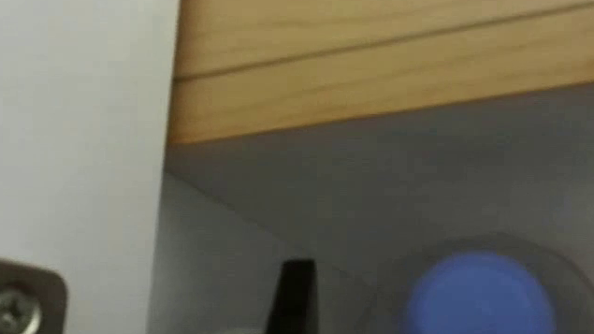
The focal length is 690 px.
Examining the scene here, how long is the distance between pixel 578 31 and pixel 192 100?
0.084 meters

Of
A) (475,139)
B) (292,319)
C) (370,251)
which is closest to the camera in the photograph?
(292,319)

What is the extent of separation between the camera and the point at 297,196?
18.8 centimetres

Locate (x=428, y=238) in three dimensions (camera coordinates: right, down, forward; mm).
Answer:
(44, 24, 223)

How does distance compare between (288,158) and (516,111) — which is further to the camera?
(288,158)

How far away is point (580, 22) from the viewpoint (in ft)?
0.425

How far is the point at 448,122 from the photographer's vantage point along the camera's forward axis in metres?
0.142

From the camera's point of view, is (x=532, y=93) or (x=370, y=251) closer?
(x=532, y=93)

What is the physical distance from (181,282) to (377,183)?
55 mm

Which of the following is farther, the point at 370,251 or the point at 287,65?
the point at 370,251

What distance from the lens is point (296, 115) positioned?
5.83 inches

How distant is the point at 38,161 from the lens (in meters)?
0.126

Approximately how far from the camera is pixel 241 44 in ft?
0.527

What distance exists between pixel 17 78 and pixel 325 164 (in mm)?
69

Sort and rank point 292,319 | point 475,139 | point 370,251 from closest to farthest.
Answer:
point 292,319, point 475,139, point 370,251

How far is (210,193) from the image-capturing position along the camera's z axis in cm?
18.6

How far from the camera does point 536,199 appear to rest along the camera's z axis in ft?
0.605

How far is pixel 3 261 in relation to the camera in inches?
4.40

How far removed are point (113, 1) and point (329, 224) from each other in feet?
0.307

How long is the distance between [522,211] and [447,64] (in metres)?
0.075

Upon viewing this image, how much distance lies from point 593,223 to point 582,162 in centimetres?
5.4

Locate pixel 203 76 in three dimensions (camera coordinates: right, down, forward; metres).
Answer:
(-0.021, -0.020, 0.162)

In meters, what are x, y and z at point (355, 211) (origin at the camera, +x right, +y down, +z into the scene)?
(0.017, 0.013, 0.199)
